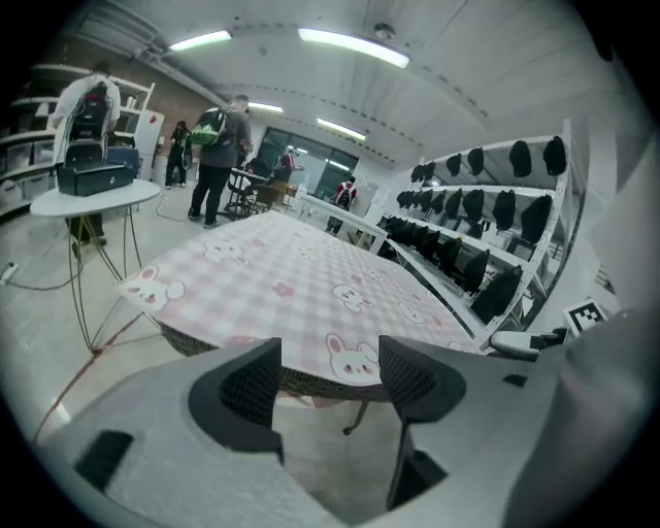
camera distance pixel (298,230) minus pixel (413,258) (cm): -92
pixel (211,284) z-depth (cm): 17
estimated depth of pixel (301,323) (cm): 19
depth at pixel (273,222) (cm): 54
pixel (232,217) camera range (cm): 214
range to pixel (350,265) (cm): 48
